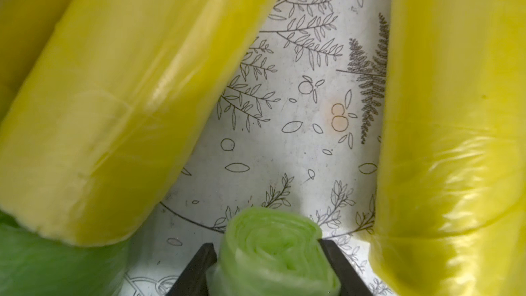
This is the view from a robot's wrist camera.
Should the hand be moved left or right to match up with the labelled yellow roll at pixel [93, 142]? left
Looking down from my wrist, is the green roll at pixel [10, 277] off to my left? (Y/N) Y
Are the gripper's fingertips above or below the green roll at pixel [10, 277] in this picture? above
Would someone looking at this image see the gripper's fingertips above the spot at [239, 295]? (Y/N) Y
